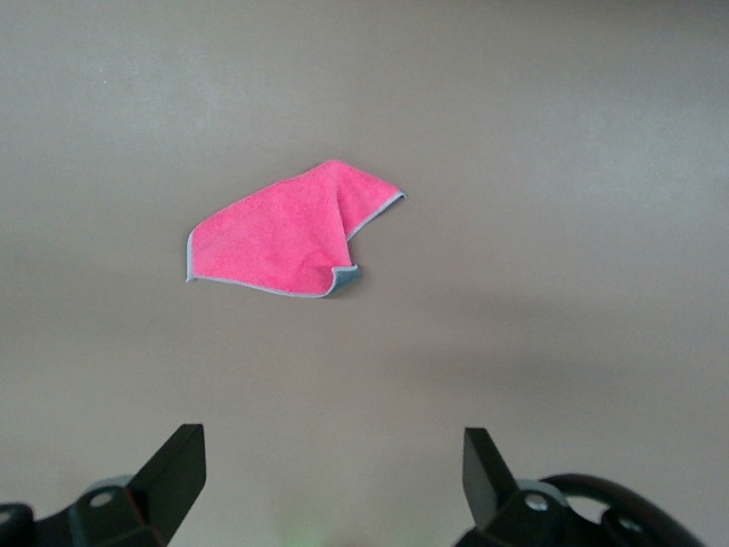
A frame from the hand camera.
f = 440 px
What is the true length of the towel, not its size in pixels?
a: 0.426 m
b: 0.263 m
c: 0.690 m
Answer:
b
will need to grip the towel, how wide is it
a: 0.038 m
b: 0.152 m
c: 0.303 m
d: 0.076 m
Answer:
b
